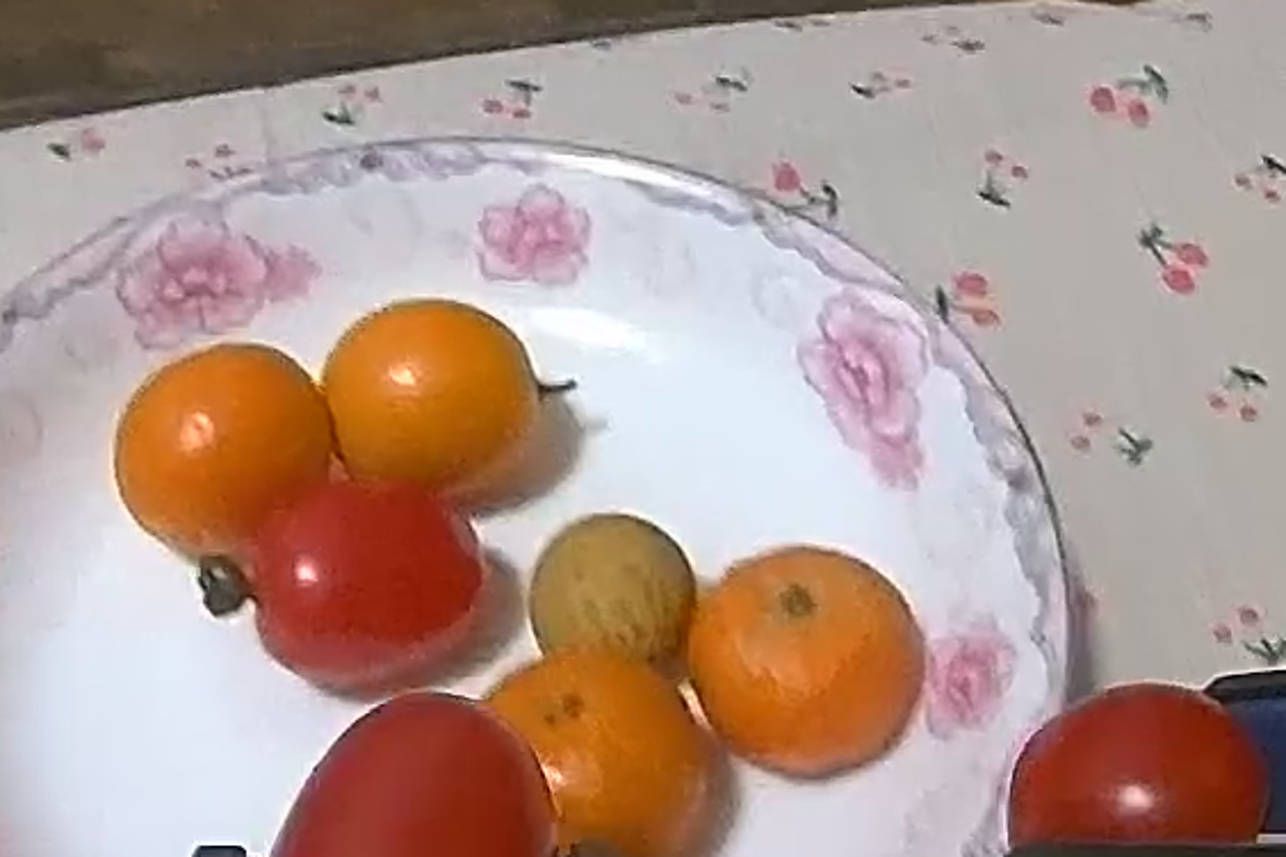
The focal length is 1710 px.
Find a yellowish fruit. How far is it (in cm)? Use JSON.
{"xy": [612, 582], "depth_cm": 24.6}
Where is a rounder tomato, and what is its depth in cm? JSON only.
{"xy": [1143, 757], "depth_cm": 16.5}
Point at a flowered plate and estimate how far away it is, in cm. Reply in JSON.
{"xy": [30, 716], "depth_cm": 25.9}
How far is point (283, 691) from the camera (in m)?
0.265
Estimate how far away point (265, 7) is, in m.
0.413
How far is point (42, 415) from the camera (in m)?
0.286
